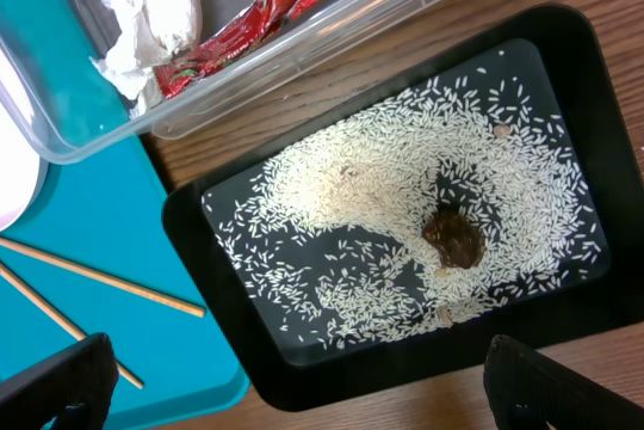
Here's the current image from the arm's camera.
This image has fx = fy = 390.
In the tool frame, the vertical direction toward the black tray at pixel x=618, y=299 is down.
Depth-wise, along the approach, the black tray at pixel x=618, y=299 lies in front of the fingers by 130 millimetres.
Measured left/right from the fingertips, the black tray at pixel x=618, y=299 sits 204 millimetres right.
